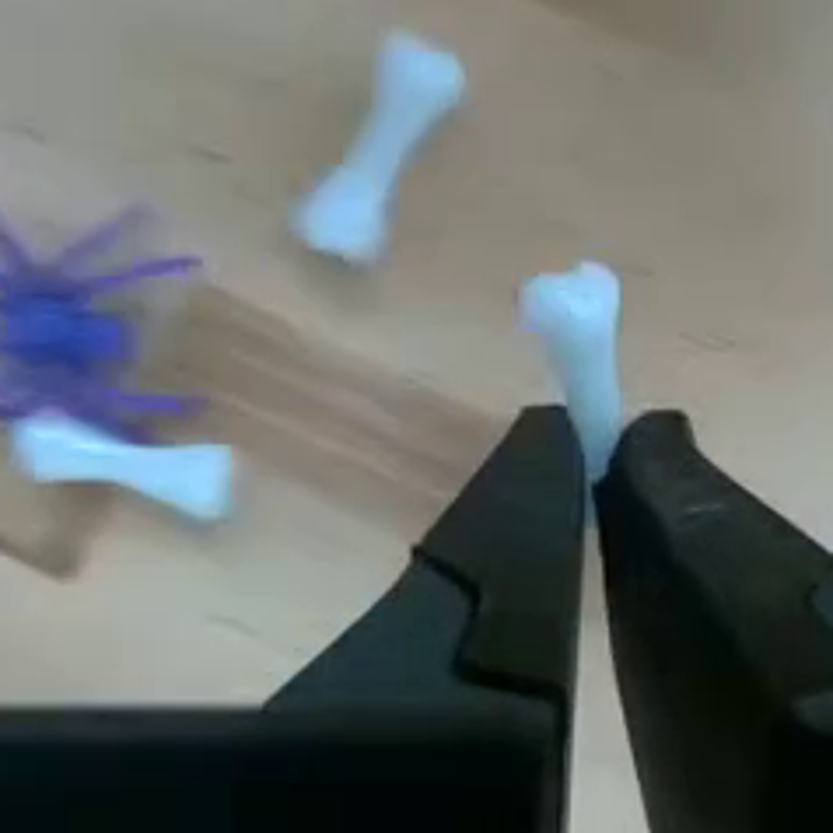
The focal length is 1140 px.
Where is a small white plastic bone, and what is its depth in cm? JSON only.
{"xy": [344, 218], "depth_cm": 12.7}
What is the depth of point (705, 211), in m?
0.125
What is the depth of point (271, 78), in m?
0.124
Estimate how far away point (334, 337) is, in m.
0.131
